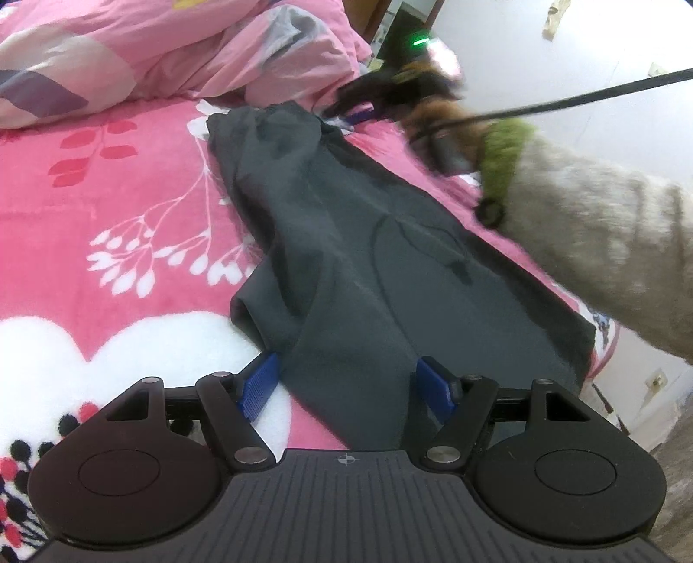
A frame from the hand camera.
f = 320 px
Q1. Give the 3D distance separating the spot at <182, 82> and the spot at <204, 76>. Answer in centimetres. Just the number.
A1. 4.0

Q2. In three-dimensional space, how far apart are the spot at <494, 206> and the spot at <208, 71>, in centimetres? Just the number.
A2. 48.4

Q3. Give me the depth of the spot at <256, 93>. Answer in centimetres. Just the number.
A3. 47.8

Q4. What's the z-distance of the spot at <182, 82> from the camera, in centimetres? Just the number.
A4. 40.4

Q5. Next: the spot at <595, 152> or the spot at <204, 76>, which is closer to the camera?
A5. spot at <204, 76>

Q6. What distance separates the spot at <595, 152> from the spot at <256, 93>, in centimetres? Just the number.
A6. 131.1

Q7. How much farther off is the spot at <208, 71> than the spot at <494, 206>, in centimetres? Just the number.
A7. 11.5

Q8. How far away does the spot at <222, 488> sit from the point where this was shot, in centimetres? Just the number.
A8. 5.0

